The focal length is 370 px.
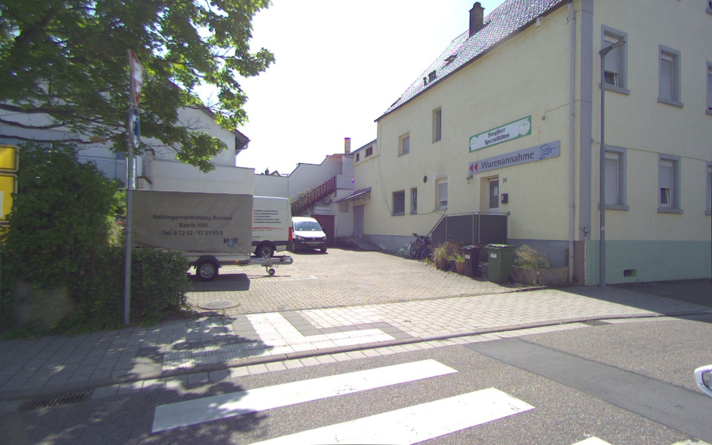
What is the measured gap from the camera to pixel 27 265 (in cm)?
523

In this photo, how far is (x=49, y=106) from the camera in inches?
245

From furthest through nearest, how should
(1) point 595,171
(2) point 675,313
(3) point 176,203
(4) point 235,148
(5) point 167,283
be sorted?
(4) point 235,148 → (1) point 595,171 → (3) point 176,203 → (2) point 675,313 → (5) point 167,283

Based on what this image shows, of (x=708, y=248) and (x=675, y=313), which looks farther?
(x=708, y=248)

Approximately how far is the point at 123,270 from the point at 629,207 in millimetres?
13395

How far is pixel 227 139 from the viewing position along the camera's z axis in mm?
21547

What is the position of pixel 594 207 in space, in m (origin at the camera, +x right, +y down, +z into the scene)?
(6.81, -0.49, 10.54)

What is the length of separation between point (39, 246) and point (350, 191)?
2128 centimetres

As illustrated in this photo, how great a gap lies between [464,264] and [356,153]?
15573mm

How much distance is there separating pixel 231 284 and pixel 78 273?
3913mm

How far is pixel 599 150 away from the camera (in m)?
10.2

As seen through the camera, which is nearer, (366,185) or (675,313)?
(675,313)

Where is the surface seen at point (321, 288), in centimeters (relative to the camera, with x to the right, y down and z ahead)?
(-93, 152, 912)

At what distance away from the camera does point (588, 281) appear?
1037 cm

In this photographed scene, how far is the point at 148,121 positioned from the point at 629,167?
1334 centimetres

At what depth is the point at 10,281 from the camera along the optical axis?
5227mm

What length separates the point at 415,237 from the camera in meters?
17.5

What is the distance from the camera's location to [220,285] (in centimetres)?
936

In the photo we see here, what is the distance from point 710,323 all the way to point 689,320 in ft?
0.90

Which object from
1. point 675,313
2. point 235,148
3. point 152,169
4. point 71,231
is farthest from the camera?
point 235,148

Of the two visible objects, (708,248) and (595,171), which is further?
(708,248)

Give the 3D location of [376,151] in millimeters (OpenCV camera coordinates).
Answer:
(1091, -4235, 21865)

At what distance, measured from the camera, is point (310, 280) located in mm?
10052
